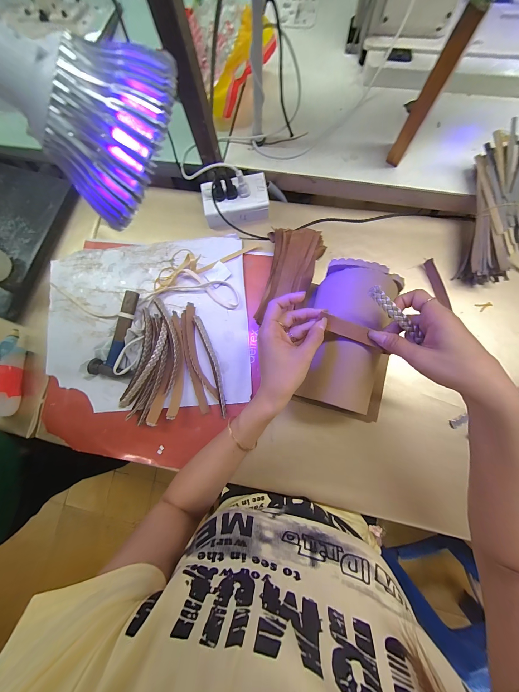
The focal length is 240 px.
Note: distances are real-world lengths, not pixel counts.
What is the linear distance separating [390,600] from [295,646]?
10.0 cm

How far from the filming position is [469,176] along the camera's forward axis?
0.413 metres

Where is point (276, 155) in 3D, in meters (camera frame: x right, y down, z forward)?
(0.032, -0.359, 0.446)

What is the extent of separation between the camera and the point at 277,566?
8.16 inches

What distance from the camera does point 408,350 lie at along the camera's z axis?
0.833 feet

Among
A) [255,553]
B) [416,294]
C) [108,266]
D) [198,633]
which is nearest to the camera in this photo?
[198,633]

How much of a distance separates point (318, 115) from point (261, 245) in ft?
0.909

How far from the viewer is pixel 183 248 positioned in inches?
18.48

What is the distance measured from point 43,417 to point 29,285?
260 millimetres

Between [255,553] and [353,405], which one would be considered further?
[353,405]

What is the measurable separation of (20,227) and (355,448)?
765 millimetres

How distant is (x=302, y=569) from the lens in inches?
8.24

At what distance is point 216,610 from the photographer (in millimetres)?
172

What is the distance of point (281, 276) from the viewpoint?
1.318 feet

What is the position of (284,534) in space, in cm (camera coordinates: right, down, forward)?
(2.5, 19.0, 23.9)

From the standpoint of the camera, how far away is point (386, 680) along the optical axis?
0.495 feet

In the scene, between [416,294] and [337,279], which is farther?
[337,279]

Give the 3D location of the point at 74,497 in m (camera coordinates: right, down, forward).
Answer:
(-0.861, 0.706, 1.106)

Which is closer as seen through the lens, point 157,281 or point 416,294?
point 416,294

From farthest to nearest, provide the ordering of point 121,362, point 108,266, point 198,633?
1. point 108,266
2. point 121,362
3. point 198,633

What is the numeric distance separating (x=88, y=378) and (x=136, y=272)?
218mm

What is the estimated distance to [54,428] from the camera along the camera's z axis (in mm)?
432
